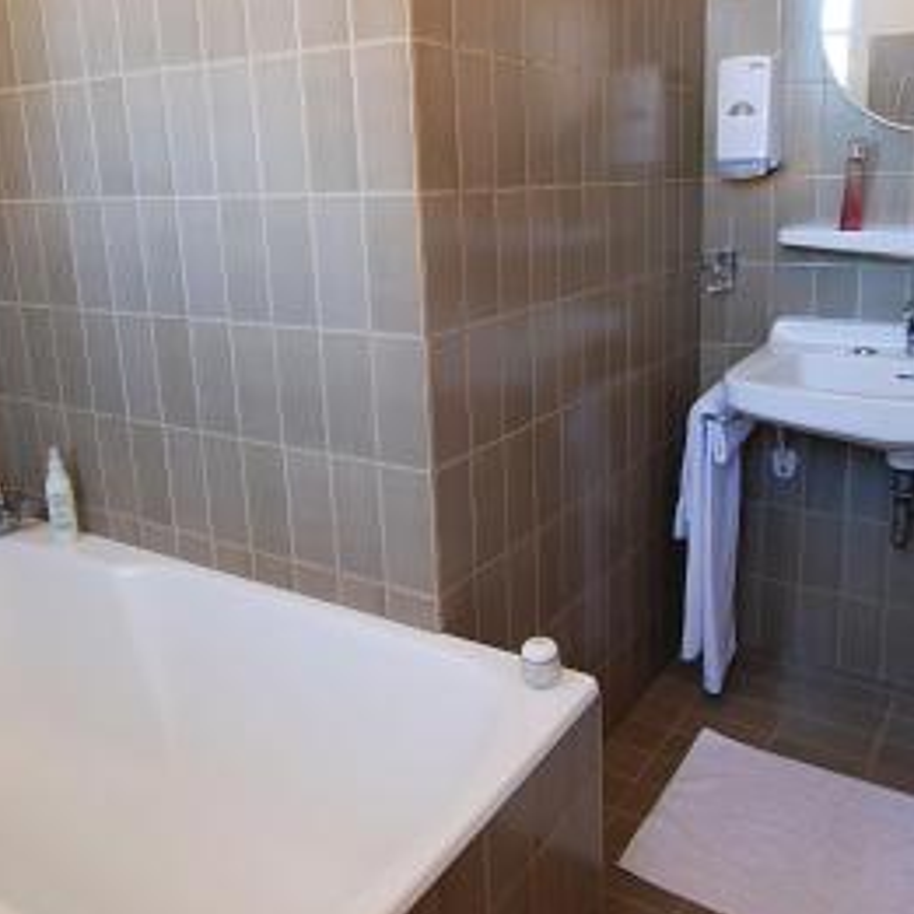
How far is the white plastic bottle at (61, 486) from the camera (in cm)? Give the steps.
Endpoints: (53, 445), (67, 538)
Real span ≈ 20.0 cm
Span in pixels = √((67 − 53)² + (538 − 445)²) = 94 px
Focal length ≈ 880 px
Depth = focal length × real span ÷ span in pixels = 880 × 20.0 ÷ 94 = 187.2 cm
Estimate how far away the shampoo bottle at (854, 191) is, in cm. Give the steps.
Endpoints: (859, 141), (850, 232)
Real span ≈ 20.8 cm
Span in pixels = √((859 − 850)² + (232 − 141)²) = 91 px
Depth = focal length × real span ÷ span in pixels = 880 × 20.8 ÷ 91 = 201.1 cm
